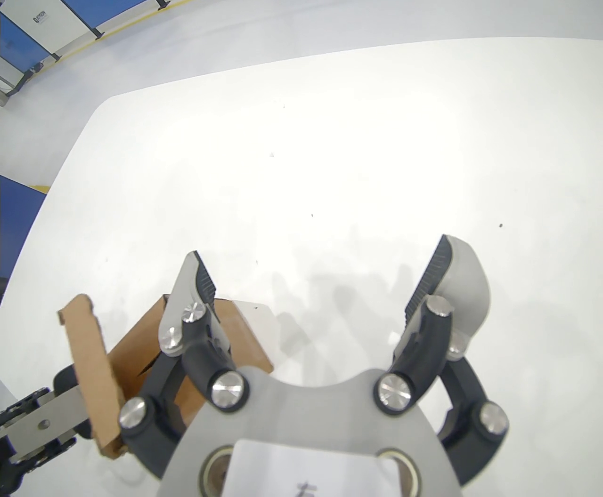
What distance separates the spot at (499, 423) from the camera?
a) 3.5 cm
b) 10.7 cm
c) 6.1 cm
c
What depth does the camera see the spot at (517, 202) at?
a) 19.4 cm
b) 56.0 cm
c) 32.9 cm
a
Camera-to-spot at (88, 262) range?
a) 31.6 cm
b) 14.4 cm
a
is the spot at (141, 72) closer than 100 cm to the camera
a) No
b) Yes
a
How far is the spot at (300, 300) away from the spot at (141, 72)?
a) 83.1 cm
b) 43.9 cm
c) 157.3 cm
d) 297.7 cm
d
